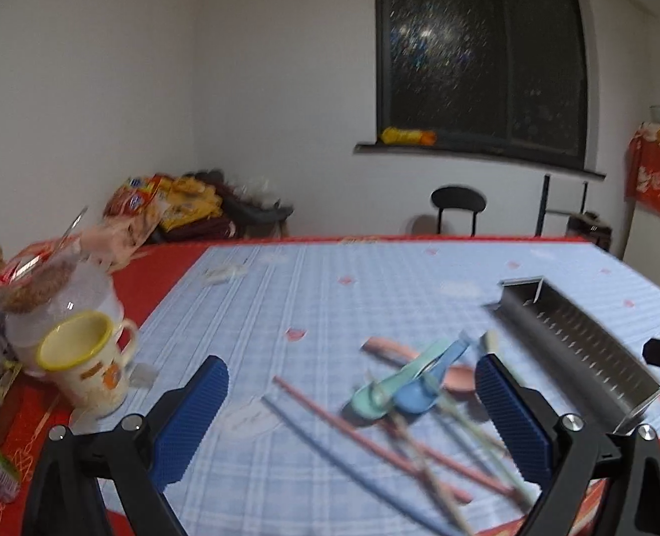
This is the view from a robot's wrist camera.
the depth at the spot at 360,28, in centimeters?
Roughly 108.8 cm from the viewpoint.
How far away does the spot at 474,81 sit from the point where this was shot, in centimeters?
Estimated at 125.8 cm.
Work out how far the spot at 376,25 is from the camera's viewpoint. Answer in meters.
Somewhere near 1.114 m.
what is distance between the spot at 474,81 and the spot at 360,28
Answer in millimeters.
Around 650 mm, point to point.
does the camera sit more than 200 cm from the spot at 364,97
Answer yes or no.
No.
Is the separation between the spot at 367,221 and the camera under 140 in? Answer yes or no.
Yes.
